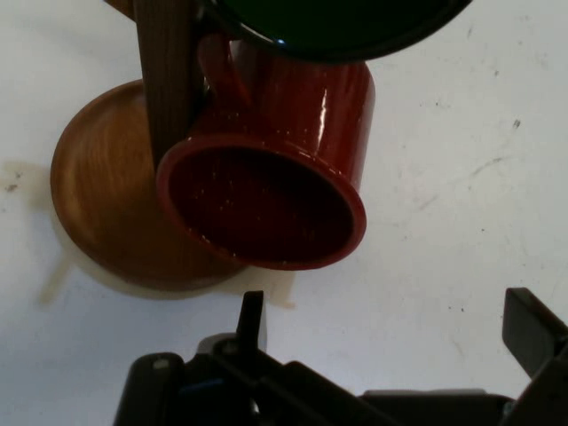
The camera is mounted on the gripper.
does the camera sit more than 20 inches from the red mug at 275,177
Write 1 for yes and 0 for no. 0
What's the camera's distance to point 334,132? 9.2 inches
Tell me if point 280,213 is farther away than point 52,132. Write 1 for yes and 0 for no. 0
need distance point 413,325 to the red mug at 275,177 4.8 inches
